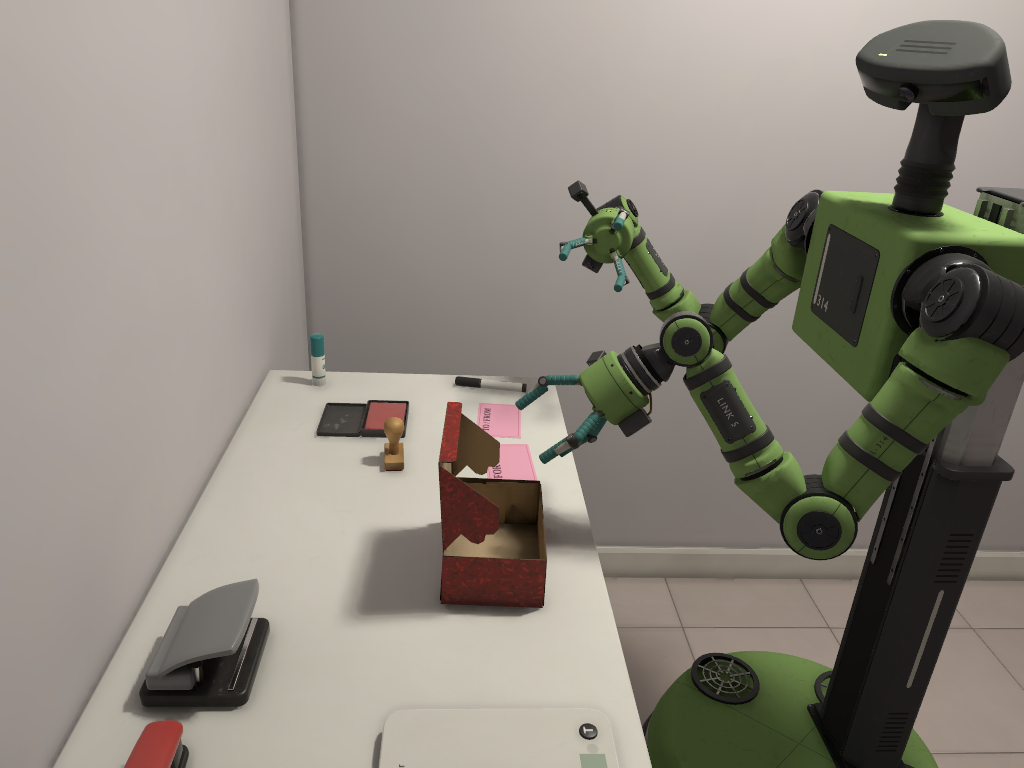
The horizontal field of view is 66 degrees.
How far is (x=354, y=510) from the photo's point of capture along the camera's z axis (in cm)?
111.1

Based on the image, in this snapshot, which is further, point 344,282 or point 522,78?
point 344,282

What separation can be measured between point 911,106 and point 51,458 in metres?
1.834

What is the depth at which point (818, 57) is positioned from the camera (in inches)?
68.30

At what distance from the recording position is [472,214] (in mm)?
1835

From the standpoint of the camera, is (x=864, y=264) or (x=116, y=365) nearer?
(x=116, y=365)

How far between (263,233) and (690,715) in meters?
1.220

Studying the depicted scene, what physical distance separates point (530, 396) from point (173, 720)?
548mm

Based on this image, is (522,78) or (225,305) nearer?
(225,305)

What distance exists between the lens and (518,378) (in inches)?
61.14

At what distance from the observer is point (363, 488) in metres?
1.163

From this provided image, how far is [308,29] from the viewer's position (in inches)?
65.13

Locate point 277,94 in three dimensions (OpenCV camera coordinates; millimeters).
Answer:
(-458, -565, 1550)

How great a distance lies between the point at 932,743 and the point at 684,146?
57.67 inches

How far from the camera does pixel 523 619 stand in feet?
3.043

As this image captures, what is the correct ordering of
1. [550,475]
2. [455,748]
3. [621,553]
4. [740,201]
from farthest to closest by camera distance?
[621,553]
[740,201]
[550,475]
[455,748]

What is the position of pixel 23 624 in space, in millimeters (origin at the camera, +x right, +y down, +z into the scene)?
(-412, 203, 670)

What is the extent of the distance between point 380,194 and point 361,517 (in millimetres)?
942

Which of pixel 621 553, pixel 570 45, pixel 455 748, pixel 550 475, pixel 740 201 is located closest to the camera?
pixel 455 748

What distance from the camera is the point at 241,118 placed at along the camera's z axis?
1.299 metres

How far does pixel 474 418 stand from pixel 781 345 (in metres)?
0.994

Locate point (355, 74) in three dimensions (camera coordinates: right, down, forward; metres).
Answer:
(-0.334, -0.661, 1.696)

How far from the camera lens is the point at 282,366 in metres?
1.662
